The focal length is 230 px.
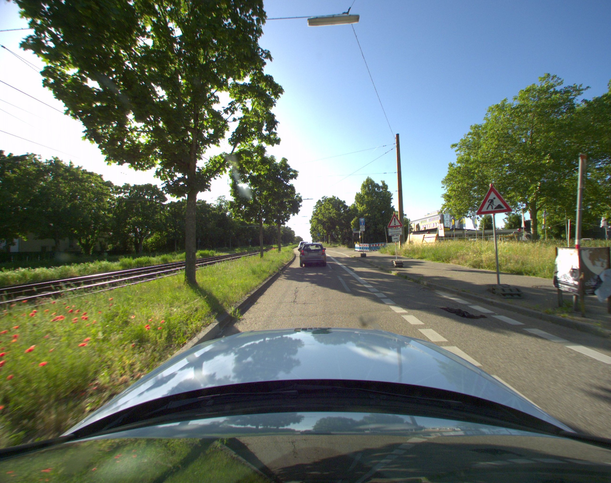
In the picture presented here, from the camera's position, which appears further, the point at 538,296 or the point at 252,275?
the point at 252,275

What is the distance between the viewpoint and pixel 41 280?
10.4 meters

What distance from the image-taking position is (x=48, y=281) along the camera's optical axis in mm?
10503

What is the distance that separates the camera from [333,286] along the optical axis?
7974 millimetres

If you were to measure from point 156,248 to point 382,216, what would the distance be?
162ft

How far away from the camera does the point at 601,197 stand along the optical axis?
2122cm

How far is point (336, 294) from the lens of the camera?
6733 millimetres

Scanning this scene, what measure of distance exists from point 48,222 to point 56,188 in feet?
12.7

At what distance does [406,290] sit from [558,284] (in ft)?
10.9

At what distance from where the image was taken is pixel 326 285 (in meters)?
8.08

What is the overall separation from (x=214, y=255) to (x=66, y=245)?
1440 inches

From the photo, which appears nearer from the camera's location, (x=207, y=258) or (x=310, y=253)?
(x=310, y=253)

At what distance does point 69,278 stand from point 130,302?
422 inches

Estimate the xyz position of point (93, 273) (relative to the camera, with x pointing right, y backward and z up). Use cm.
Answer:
(-1214, -1282, -186)

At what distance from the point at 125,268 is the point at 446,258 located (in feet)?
65.8

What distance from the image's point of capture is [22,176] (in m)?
28.3

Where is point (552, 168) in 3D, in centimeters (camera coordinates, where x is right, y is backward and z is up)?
(2239, -2112, 657)

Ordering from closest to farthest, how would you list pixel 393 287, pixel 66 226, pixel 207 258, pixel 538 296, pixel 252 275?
pixel 538 296 → pixel 393 287 → pixel 252 275 → pixel 207 258 → pixel 66 226

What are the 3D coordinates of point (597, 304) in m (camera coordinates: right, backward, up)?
(6.01, -4.78, -1.33)

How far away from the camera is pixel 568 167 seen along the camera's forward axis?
2025 cm

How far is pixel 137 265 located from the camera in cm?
1625

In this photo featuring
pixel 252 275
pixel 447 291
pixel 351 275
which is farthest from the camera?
pixel 351 275

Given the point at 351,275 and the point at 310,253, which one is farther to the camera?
the point at 310,253
